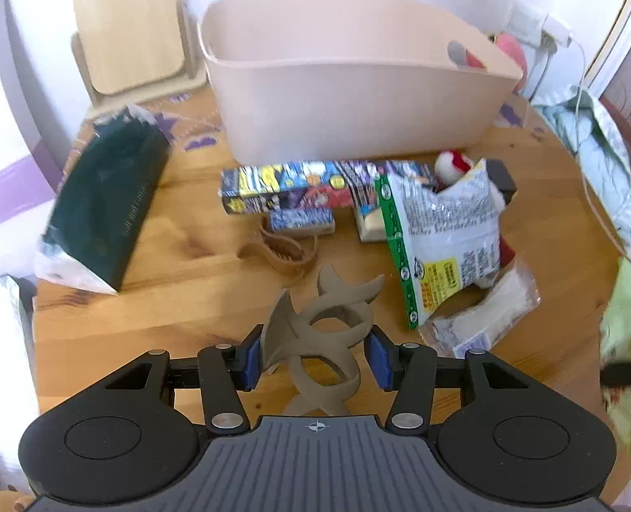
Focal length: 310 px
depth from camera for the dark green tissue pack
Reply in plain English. From where the picture was taken, the dark green tissue pack is about 8.1 inches away.
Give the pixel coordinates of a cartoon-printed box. (319, 186)
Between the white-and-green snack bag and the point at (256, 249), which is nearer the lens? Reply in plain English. Comparing how far the point at (256, 249) and the white-and-green snack bag are from the camera, the nearer is the white-and-green snack bag.
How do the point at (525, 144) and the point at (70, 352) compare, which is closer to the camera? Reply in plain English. The nearer to the camera, of the point at (525, 144) and the point at (70, 352), is the point at (70, 352).
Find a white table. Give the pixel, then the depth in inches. There isn't a white table in this view.
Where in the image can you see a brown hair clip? (284, 253)
